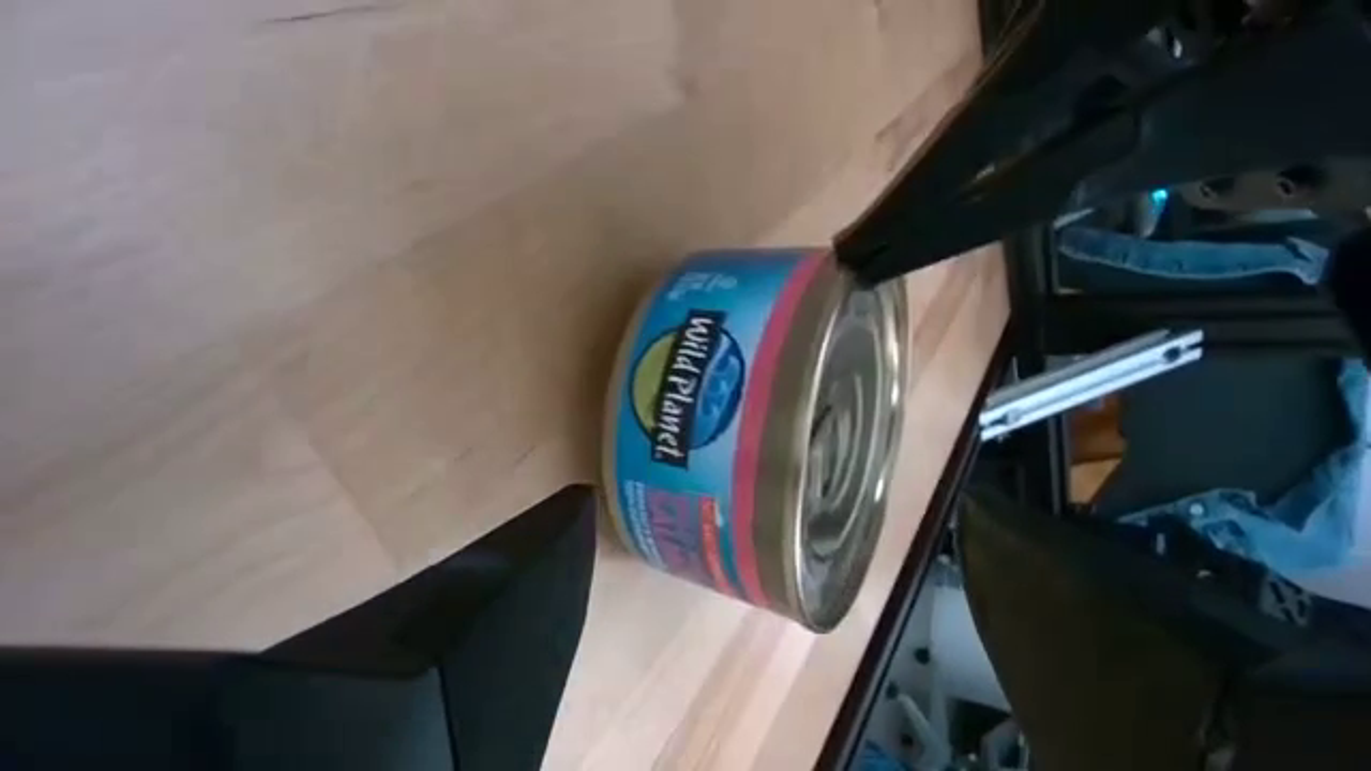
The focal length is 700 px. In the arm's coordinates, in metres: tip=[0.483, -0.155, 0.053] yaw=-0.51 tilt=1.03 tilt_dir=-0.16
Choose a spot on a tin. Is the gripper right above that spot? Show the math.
Tin: at (755, 416)
Where the gripper would land: (514, 481)
Gap right in the image ~ 0.016 m
Gap up in the image ~ 0.015 m
Image right, in the arm's axes = (cos(yaw), sin(yaw)) = (cos(-0.51), sin(-0.51)) = (0.873, -0.488)
Image up, in the arm's axes = (-sin(yaw), cos(yaw)) = (0.488, 0.873)
Move = gap right * image right + gap up * image up = 0.016 * (0.873, -0.488) + 0.015 * (0.488, 0.873) = (0.021, 0.005) m
Target = tip + move = (0.483, -0.155) + (0.021, 0.005) = (0.504, -0.150) m
Distance to move = sqrt(0.021**2 + 0.005**2) = 0.022 m
Lined up (within 0.02 m)? 0.022 >= 0.02, so no
